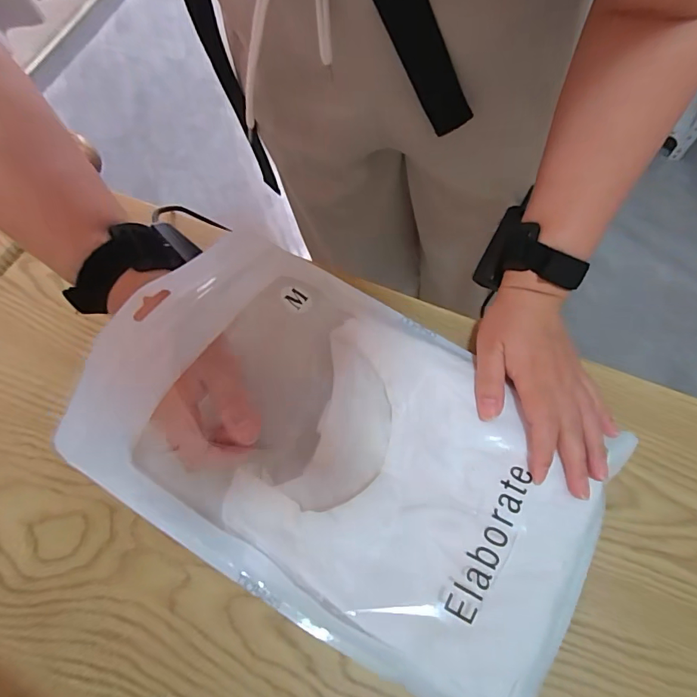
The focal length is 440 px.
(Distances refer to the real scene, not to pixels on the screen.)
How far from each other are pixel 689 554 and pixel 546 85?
398 mm

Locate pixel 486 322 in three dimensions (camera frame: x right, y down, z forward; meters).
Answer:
(0.110, -0.018, 0.334)

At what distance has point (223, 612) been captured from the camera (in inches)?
12.14

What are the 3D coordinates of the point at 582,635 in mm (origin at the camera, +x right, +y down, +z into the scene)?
(161, 197, 271)

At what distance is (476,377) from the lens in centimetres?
32.3

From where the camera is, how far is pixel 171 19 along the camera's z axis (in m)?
1.776

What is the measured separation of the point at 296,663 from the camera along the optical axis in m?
0.290

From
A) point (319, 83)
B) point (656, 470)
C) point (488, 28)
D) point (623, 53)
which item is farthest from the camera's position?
point (319, 83)

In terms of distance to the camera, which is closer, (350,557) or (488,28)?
(350,557)

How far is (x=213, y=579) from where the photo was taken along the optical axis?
1.041 feet

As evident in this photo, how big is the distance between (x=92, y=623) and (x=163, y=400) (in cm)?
17.3

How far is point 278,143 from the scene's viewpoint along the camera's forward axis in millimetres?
506

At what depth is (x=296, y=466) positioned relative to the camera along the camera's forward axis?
31.0 centimetres

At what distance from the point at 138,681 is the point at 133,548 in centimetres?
8.4

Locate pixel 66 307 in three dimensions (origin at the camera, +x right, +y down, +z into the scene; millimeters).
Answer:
(-243, -33, 425)

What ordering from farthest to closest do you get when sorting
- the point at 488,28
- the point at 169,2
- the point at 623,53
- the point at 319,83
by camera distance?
the point at 169,2, the point at 319,83, the point at 488,28, the point at 623,53

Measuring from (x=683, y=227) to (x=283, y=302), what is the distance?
4.710 feet

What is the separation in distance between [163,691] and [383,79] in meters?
0.469

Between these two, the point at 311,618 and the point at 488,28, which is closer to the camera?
the point at 311,618

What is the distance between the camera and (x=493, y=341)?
0.319m

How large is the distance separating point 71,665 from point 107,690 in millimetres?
31

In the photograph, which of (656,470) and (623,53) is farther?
(656,470)

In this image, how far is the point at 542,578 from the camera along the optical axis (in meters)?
0.270
